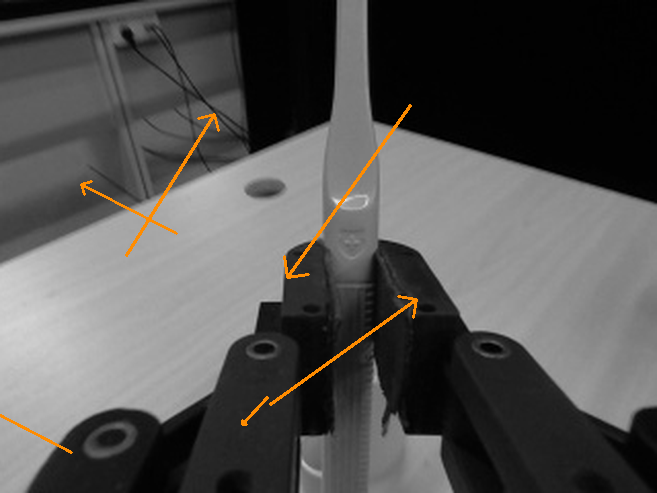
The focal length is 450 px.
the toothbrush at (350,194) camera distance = 3.2 inches
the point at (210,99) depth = 69.8 inches
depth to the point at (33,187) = 71.6 inches
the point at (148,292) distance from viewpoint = 15.2 inches
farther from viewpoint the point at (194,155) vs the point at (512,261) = The point at (194,155)
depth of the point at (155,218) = 19.0 inches
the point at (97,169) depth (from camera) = 73.8 inches
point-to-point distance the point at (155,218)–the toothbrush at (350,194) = 17.6 inches
